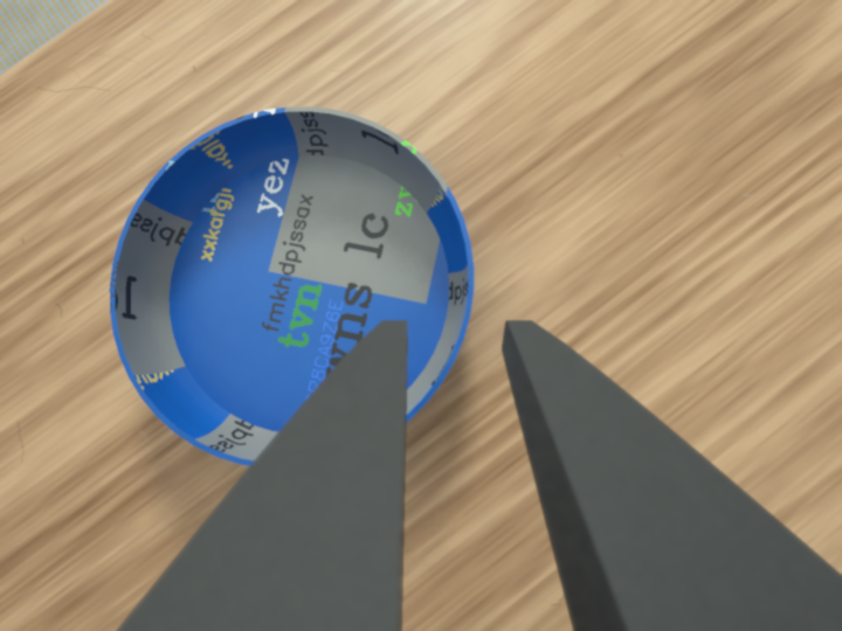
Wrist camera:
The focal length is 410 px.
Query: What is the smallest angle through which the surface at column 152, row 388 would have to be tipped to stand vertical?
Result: About 4°.
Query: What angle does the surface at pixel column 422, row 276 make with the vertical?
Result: About 90°.
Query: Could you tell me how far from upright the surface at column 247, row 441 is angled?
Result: About 21°.
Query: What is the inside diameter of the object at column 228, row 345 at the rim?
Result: About 12cm.
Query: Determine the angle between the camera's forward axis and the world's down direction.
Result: About 8°.
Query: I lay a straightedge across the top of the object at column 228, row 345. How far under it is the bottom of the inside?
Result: About 2cm.
